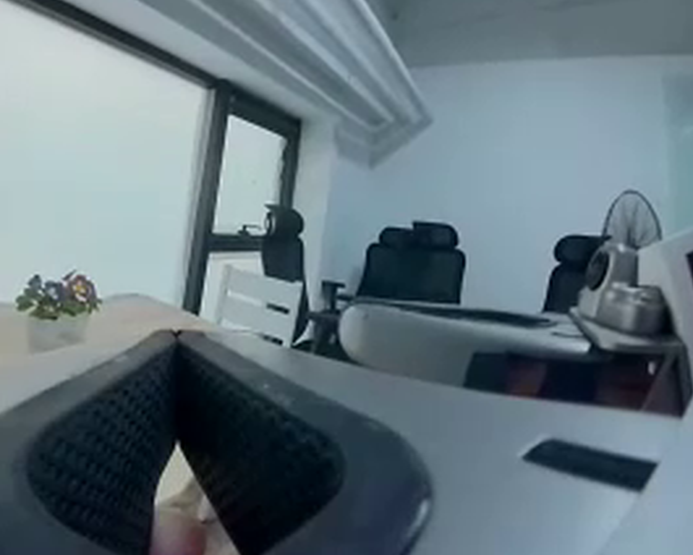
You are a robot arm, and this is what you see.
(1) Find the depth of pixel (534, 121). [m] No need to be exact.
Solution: 3.2 m
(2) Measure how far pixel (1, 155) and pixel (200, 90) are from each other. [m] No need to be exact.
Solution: 1.1 m
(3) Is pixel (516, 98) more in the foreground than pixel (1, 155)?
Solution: no
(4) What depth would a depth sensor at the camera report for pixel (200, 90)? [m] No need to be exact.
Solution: 1.8 m
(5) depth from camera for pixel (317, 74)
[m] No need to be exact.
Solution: 2.3 m
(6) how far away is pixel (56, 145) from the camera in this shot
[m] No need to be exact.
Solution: 1.1 m
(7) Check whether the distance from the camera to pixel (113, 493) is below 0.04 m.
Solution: no
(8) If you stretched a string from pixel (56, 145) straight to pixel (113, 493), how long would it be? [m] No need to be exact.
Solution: 1.5 m
